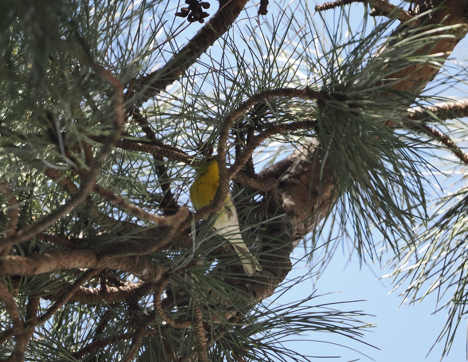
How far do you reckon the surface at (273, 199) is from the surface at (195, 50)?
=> About 18.4 centimeters apart.
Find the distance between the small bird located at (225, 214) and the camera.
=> Approximately 76.2 centimeters.
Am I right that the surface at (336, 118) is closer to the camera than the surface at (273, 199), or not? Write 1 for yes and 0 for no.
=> 1
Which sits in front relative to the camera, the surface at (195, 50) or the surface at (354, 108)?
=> The surface at (354, 108) sits closer.
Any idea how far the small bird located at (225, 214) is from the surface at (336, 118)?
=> Somewhere around 27.0 centimeters.
